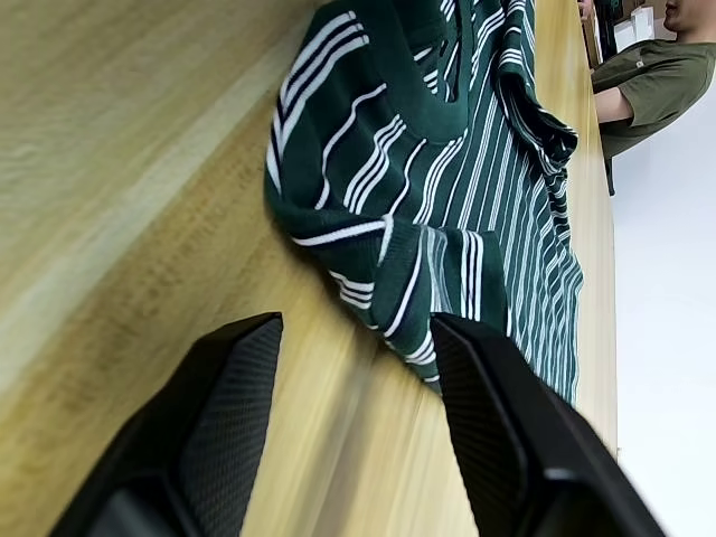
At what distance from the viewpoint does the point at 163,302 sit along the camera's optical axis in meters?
0.079

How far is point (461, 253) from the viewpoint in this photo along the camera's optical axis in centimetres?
16.0

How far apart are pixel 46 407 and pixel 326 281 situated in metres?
0.078

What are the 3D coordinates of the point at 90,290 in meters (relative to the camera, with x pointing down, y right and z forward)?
(0.000, -0.054, 0.068)

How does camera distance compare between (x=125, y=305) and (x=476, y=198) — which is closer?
(x=125, y=305)

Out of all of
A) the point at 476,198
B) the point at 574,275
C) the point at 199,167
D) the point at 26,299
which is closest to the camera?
the point at 26,299

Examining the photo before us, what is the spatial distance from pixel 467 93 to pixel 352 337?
0.548 feet

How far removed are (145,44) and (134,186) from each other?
35mm

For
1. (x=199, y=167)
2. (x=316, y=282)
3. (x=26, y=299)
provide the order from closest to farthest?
(x=26, y=299)
(x=199, y=167)
(x=316, y=282)

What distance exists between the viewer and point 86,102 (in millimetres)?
69

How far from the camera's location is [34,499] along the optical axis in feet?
0.194

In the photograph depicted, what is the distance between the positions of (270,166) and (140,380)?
0.220 ft

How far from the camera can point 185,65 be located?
0.085 meters

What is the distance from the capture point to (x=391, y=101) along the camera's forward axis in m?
0.132

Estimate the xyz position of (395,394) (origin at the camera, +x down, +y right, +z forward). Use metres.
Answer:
(0.045, 0.016, 0.147)

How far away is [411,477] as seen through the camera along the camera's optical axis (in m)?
0.151

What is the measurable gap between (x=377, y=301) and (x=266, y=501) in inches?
2.67

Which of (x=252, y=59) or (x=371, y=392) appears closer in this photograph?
(x=252, y=59)

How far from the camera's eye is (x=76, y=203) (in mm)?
67

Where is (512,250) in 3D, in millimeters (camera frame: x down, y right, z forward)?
(-30, 117, 259)

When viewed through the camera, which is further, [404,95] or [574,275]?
[574,275]

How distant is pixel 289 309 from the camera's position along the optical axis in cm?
10.8
